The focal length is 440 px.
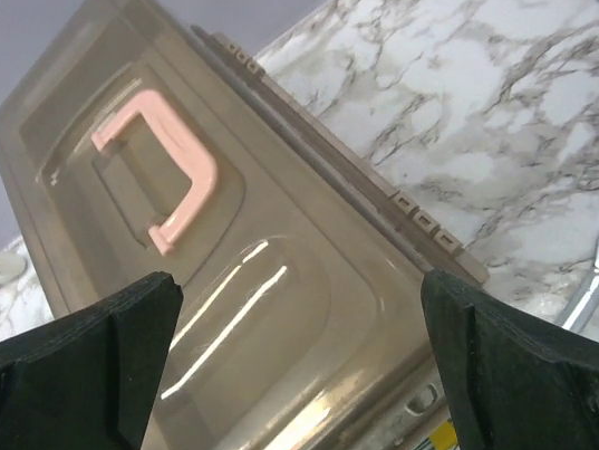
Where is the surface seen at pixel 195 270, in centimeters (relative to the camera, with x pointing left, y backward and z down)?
(5.5, -23.8, 2.4)

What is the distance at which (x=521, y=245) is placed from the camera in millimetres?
358

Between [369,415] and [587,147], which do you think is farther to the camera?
[587,147]

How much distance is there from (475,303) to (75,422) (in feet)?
0.302

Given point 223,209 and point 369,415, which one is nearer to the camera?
point 369,415

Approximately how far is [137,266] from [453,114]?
31.8 cm

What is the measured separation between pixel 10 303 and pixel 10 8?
42.8 centimetres

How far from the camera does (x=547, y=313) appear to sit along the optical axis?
1.105ft

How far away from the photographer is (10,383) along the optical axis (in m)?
0.071

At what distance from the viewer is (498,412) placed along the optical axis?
0.089m

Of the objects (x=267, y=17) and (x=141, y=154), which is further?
(x=267, y=17)

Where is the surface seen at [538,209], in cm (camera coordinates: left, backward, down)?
(-20.1, -35.9, -1.3)

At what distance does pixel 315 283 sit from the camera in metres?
0.201

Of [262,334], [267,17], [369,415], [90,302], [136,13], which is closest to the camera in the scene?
[369,415]

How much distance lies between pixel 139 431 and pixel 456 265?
0.208 m

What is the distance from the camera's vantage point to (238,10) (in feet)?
1.695

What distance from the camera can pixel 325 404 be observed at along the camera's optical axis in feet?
0.607

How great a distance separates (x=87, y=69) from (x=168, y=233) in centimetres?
17.7

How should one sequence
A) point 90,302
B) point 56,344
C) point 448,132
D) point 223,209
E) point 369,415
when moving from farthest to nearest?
1. point 448,132
2. point 90,302
3. point 223,209
4. point 369,415
5. point 56,344

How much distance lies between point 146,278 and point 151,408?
0.038 meters

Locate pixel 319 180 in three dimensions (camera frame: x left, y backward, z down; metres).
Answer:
(-0.010, -0.216, -0.022)

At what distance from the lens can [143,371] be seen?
0.122 meters

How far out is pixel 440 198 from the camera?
15.83 inches
